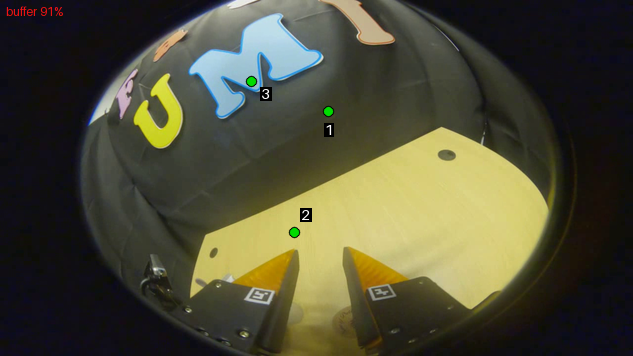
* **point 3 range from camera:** 13 inches
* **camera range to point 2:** 14 inches
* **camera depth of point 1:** 15 inches
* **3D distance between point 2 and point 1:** 14 inches
